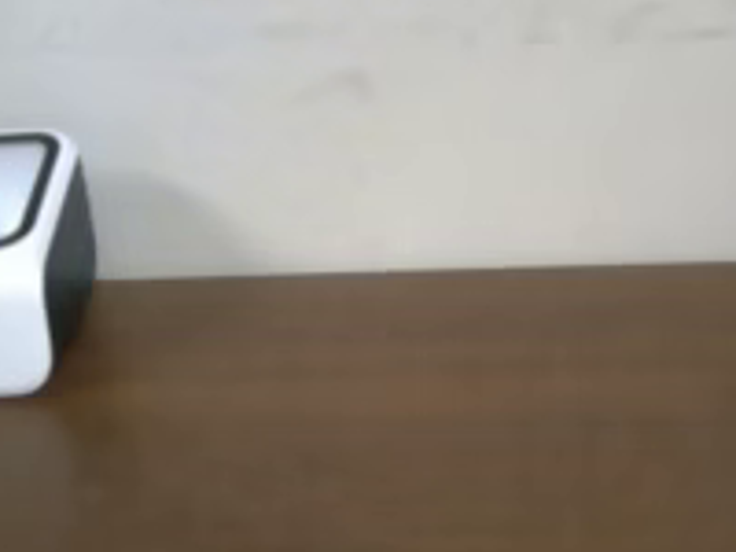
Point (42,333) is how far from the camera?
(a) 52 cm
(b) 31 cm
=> (a) 52 cm
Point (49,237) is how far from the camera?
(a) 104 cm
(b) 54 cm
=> (b) 54 cm
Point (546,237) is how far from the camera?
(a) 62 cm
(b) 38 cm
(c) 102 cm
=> (a) 62 cm
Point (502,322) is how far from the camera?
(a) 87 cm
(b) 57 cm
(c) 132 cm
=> (b) 57 cm
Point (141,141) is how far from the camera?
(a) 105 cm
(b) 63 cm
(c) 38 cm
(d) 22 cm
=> (b) 63 cm
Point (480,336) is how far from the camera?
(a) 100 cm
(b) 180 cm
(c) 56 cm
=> (c) 56 cm
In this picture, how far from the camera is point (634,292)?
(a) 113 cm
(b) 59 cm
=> (b) 59 cm
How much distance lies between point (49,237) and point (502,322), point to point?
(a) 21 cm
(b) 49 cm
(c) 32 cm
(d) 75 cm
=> (a) 21 cm
